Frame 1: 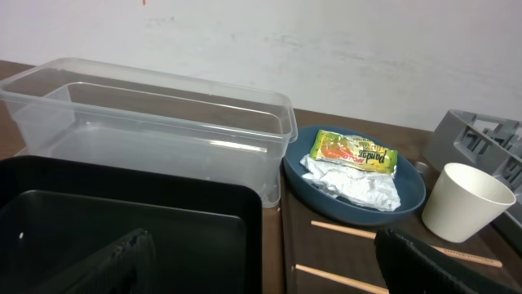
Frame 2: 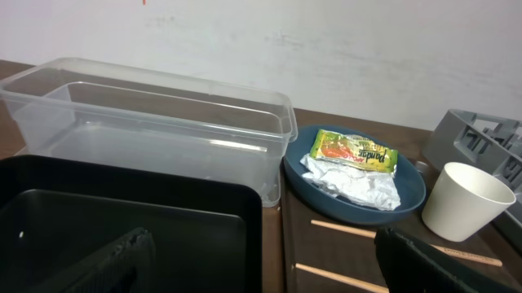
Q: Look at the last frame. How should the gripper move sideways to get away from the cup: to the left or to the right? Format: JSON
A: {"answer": "left"}
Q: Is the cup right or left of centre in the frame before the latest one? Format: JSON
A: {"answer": "right"}
